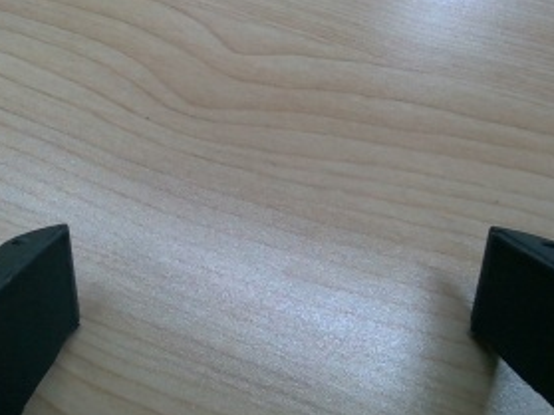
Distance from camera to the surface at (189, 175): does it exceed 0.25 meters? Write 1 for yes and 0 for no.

0

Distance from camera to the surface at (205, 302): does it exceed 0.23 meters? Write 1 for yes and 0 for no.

0

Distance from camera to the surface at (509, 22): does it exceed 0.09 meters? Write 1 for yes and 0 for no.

1

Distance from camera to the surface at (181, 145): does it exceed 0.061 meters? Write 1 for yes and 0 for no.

1

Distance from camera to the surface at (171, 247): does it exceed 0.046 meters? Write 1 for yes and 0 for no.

1

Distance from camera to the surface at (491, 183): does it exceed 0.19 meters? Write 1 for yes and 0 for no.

0

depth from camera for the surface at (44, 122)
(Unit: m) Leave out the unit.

0.120

